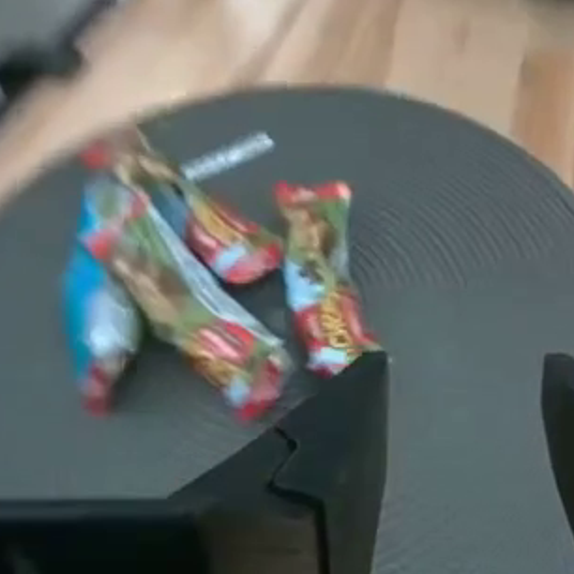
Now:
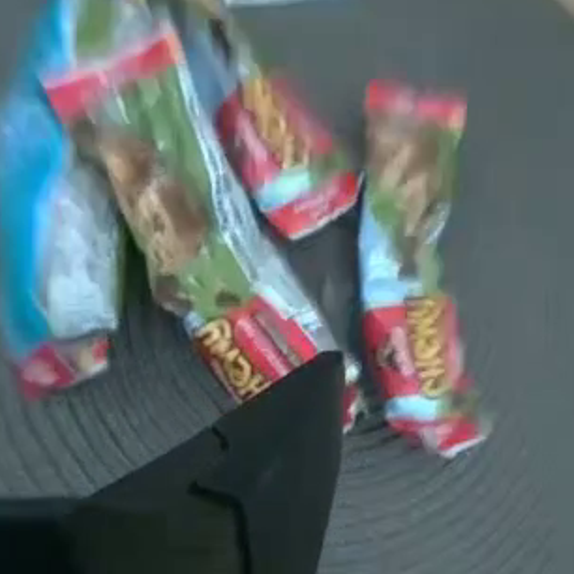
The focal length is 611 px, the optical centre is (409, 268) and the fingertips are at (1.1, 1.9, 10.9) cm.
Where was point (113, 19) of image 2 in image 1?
[117, 200]
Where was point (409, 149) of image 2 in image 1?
[304, 216]
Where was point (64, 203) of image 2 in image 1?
[99, 297]
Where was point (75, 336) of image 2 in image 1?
[109, 357]
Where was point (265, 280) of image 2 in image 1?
[225, 311]
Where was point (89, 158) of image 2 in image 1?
[113, 274]
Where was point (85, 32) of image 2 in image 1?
[103, 211]
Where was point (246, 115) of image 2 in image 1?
[198, 225]
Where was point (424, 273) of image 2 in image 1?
[327, 279]
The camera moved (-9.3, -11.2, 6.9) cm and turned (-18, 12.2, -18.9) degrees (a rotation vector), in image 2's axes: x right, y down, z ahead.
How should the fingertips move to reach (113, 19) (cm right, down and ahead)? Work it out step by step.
Same point in image 1: (117, 200)
Lens distortion: small
Without the rotation = (117, 200) rotated by (18, -12.2, 18.9) degrees = (-28, -180)
Disparity in y = -180 - 19 = -199 px
Pixels from centre = -180 - 268 = -448 px
Depth = (focal length * move down - pixels from centre * move ahead) / disparity = (611 * (-11.2) - (-448) * 6.9) / (-199) = (-6843.2 - (-3091.2)) / (-199) = -3752 / (-199) = 18.9 cm
Right of the camera = (x - centre x) * depth / focal length = (113 - 409) * 18.9 / 611 = -9.2 cm
Down from the camera = (y - centre y) * depth / focal length = (19 - 268) * 18.9 / 611 = -7.7 cm
Offset = (right, down, depth) - fingertips = (-9.2, -7.7, 18.9) - (1.1, 1.9, 10.9) = (-10.3, -9.6, 8.0) cm
Between the fingers? no
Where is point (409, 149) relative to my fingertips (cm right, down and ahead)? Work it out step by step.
Same point in image 1: (304, 216)
Lens distortion: small
Without the rotation = (304, 216) rotated by (18, -12.2, 18.9) degrees = (209, -58)
Disparity in y = -58 - 149 = -207 px
Pixels from centre = -58 - 268 = -326 px
Depth = (focal length * move down - pixels from centre * move ahead) / disparity = (611 * (-11.2) - (-326) * 6.9) / (-207) = (-6843.2 - (-2249.4)) / (-207) = -4593.8 / (-207) = 22.2 cm
Right of the camera = (x - centre x) * depth / focal length = (409 - 409) * 22.2 / 611 = 0.0 cm
Down from the camera = (y - centre y) * depth / focal length = (149 - 268) * 22.2 / 611 = -4.3 cm
Offset = (right, down, depth) - fingertips = (0.0, -4.3, 22.2) - (1.1, 1.9, 10.9) = (-1.1, -6.2, 11.3) cm
Between the fingers? no
